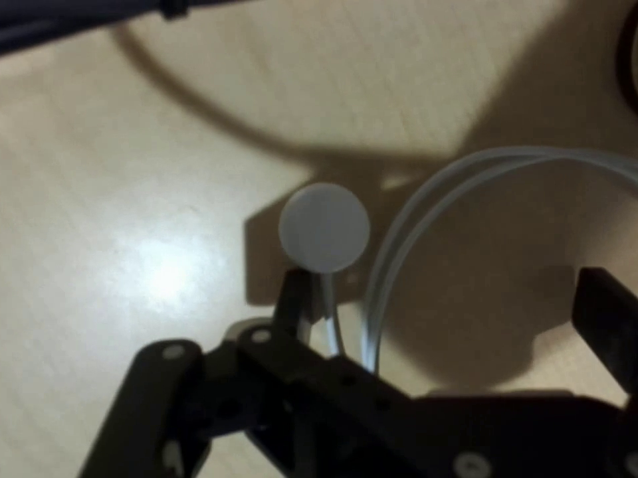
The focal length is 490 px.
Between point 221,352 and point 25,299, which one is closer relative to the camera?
point 221,352

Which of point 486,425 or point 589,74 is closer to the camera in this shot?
point 486,425

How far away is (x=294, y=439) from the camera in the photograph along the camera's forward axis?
0.10m

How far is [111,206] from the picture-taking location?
151 mm

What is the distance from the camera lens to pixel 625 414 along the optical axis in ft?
0.25

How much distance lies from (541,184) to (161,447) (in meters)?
0.13

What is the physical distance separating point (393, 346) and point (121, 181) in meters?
0.10

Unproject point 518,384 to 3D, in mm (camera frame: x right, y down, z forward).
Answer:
(70, 51, 167)

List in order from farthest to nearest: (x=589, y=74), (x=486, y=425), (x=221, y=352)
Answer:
(x=589, y=74)
(x=221, y=352)
(x=486, y=425)

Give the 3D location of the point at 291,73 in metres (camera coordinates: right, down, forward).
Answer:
(-0.008, -0.048, 0.141)

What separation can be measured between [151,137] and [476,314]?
4.57 inches

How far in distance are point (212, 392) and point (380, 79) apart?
9.6 centimetres

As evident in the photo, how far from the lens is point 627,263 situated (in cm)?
15.6

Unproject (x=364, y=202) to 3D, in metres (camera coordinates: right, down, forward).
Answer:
(0.014, -0.011, 0.150)

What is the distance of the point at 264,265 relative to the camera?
15.6cm

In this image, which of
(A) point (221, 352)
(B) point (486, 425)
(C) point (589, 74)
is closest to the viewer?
(B) point (486, 425)

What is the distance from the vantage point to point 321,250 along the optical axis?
0.15 meters

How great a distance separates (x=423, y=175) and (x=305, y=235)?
1.60 inches

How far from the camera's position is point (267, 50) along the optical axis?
140mm

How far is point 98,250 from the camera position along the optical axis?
0.506ft

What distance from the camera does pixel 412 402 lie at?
0.278ft

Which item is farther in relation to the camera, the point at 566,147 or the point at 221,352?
the point at 566,147

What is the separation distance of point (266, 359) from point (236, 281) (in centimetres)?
5.4
